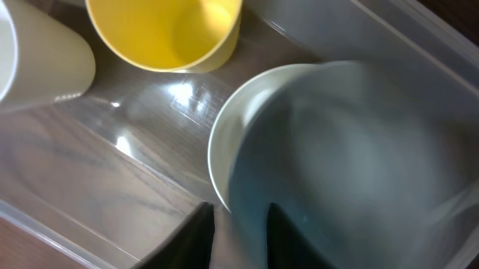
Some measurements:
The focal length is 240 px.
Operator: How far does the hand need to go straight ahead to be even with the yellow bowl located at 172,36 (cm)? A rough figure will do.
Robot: About 13 cm, forward only.
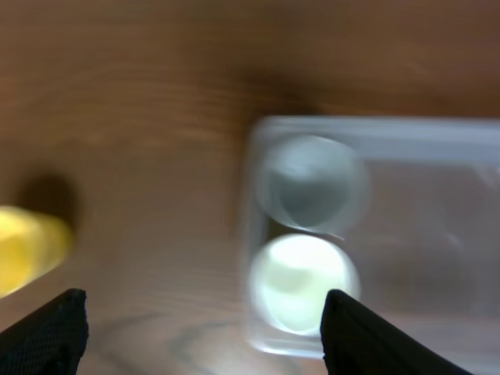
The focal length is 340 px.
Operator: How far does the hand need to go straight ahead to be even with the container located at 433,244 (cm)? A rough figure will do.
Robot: About 22 cm, forward only.
